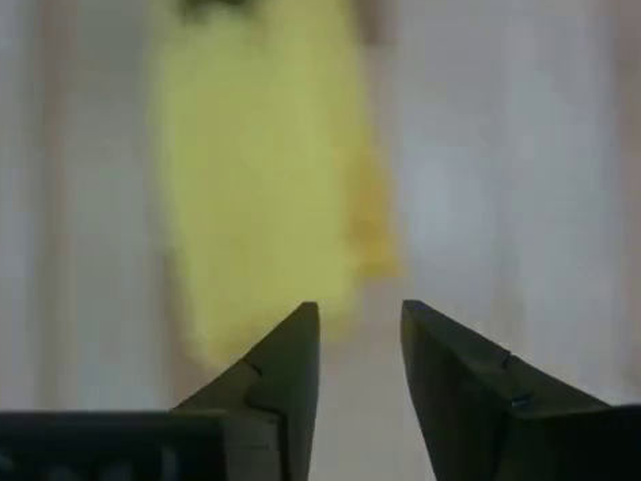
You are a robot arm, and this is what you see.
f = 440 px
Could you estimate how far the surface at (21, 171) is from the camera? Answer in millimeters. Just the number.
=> 148
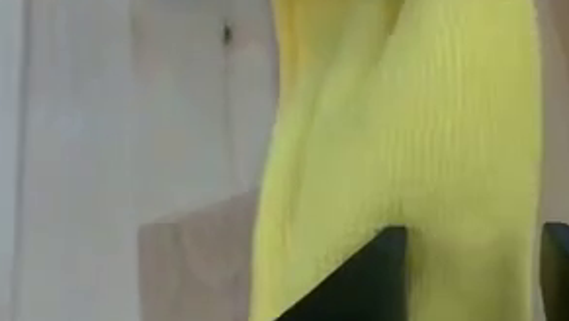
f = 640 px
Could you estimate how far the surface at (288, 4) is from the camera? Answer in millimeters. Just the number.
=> 177
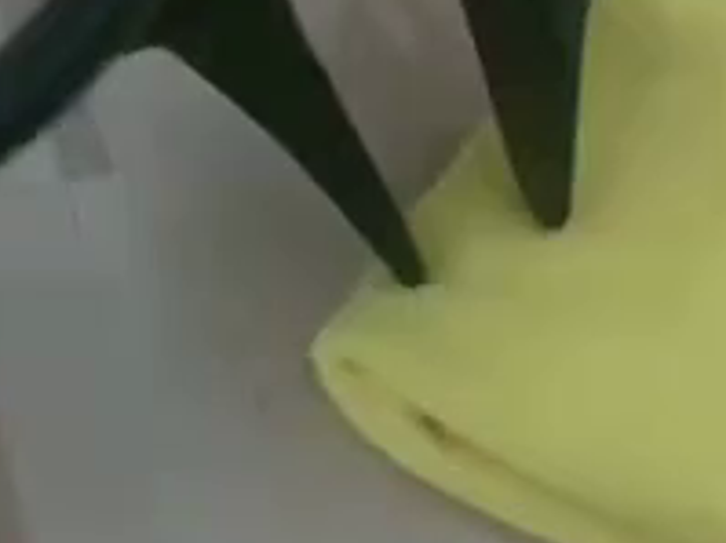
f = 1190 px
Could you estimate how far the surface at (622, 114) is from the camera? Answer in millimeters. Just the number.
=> 255
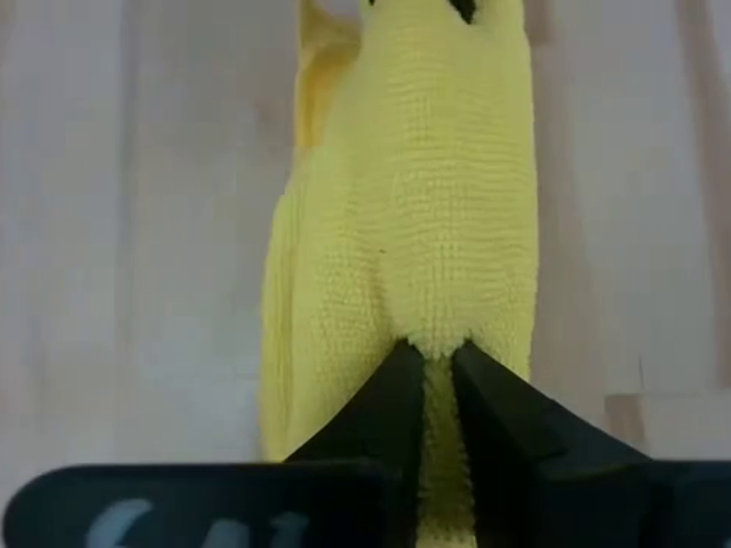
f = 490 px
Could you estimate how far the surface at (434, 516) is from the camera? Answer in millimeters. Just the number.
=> 89
